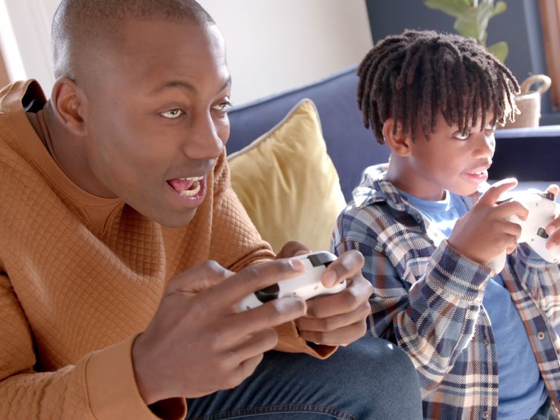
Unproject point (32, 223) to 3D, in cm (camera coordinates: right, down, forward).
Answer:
(-34, 2, 109)

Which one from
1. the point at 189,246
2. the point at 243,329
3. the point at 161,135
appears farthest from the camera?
the point at 189,246

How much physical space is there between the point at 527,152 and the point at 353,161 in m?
0.56

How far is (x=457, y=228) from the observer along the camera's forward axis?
1299mm

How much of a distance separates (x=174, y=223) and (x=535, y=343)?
2.41ft

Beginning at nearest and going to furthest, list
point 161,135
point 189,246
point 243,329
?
point 243,329, point 161,135, point 189,246

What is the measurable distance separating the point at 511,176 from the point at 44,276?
1.58 m

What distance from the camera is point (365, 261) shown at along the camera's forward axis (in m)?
1.34

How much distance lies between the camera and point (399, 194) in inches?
56.2

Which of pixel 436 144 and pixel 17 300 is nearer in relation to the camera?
pixel 17 300

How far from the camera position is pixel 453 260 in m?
1.25

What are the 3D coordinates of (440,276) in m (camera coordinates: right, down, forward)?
(0.26, 0.11, 1.25)

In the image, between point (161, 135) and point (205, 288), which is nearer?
point (205, 288)

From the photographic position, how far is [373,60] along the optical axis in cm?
153

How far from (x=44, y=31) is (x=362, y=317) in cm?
147

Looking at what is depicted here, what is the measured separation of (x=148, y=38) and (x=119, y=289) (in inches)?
14.3

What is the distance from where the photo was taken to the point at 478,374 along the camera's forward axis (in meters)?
1.35

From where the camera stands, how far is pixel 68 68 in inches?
43.5

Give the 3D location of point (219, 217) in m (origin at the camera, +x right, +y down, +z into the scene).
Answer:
(-0.10, 0.01, 1.32)

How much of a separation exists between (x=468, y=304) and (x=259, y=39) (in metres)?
1.73

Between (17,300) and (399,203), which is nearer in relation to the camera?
(17,300)

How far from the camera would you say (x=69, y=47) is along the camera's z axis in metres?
1.10

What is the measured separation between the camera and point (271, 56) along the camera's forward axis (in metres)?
2.82
